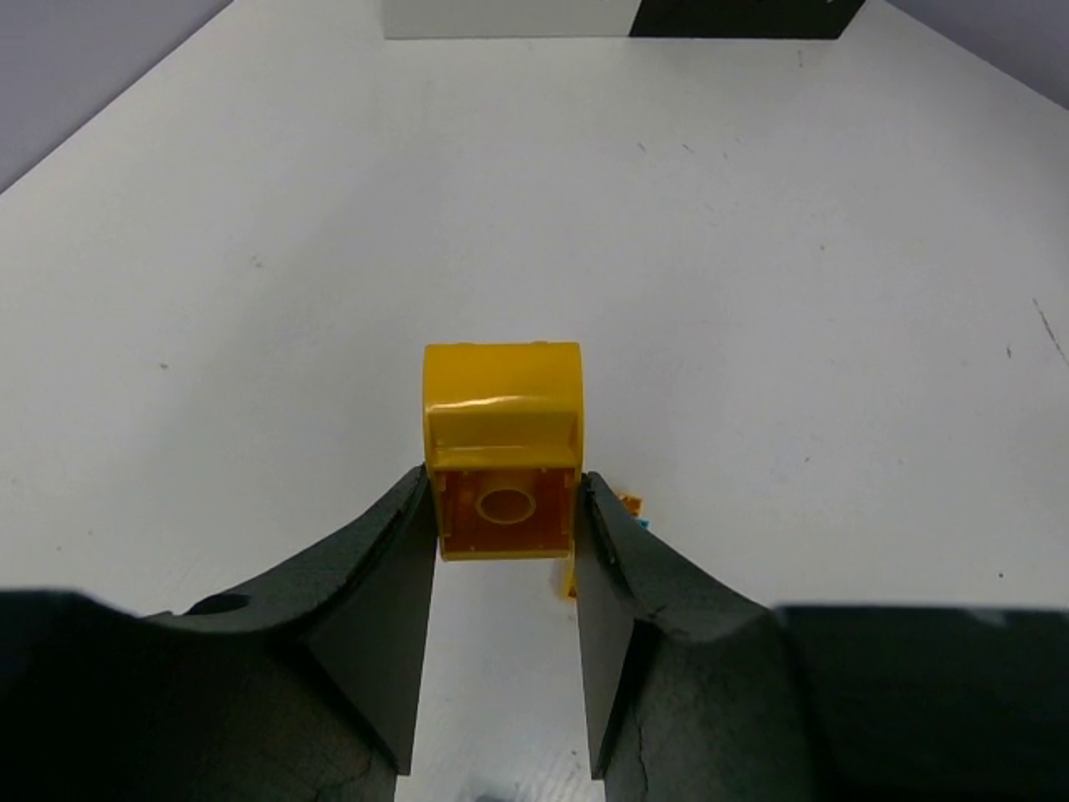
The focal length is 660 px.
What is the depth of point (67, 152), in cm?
39.8
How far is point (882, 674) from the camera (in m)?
0.032
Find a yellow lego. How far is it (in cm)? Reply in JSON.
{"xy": [503, 405], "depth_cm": 12.3}
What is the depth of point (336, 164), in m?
0.428
